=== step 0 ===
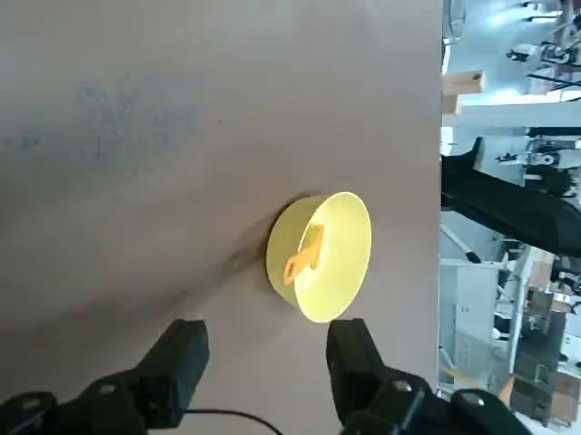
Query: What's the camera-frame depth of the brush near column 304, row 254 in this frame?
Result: Roughly 0.276 m from the viewpoint.
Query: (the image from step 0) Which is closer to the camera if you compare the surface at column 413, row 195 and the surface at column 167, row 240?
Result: Pretty sure it's the surface at column 167, row 240.
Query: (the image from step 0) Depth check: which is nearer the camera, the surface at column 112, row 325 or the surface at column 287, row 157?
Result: The surface at column 112, row 325 is in front.
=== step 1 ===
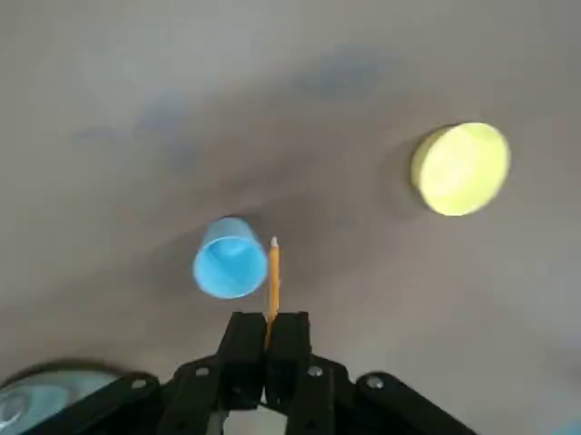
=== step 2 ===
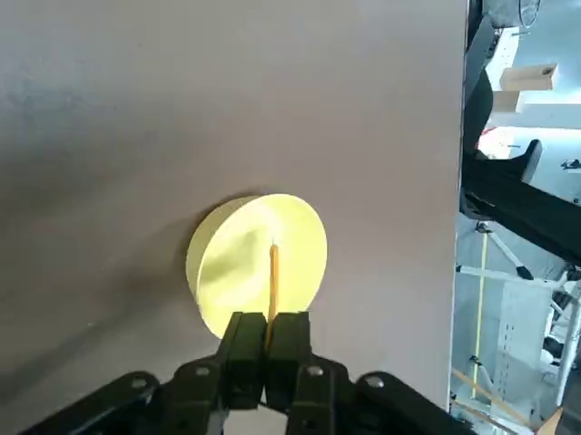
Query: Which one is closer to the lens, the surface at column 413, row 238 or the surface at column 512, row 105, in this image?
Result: The surface at column 413, row 238.
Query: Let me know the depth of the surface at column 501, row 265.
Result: 2.449 m, roughly.
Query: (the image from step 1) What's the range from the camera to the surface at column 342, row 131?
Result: 0.432 m.
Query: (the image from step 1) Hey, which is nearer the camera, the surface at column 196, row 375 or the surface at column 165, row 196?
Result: The surface at column 196, row 375, I think.
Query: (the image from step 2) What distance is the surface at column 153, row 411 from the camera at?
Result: About 0.096 m.
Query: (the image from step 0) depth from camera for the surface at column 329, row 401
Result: It's roughly 0.445 m from the lens.
